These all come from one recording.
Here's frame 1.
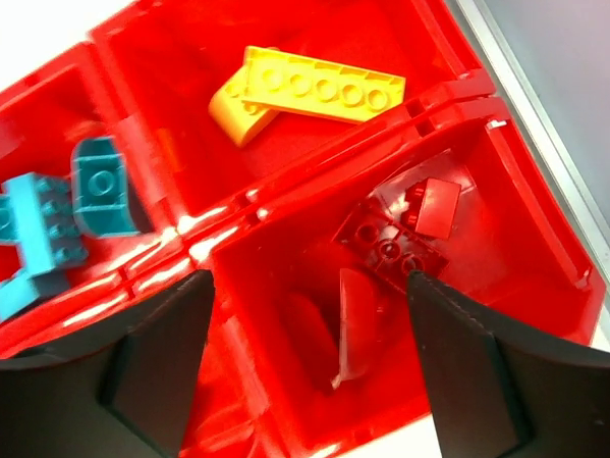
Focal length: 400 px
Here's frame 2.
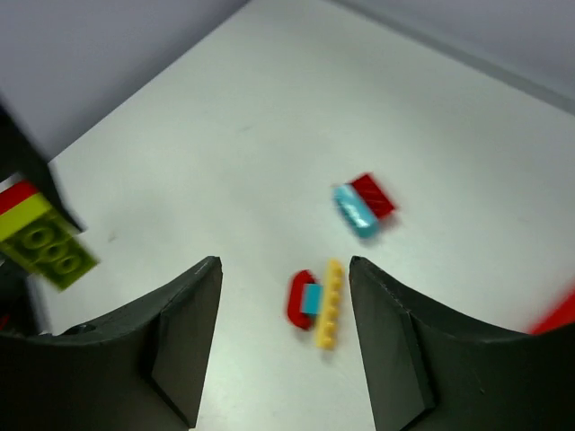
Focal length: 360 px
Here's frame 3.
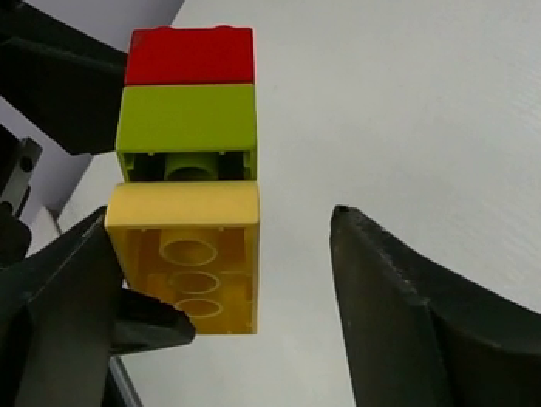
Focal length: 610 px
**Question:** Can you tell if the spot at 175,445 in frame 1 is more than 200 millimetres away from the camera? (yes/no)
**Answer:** no

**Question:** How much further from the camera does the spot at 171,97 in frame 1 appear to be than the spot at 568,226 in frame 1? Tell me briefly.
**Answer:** Roughly 41 millimetres farther from the camera.

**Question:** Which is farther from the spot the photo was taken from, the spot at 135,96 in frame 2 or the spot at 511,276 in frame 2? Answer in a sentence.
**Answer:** The spot at 135,96 in frame 2 is further away.

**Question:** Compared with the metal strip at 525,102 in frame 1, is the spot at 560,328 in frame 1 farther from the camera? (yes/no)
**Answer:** no

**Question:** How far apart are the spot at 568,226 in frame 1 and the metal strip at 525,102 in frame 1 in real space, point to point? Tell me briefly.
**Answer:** ~102 millimetres

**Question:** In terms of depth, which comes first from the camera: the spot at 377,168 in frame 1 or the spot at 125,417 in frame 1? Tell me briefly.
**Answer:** The spot at 125,417 in frame 1, I think.

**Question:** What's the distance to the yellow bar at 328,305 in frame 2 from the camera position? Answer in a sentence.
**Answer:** It's about 370 millimetres away.

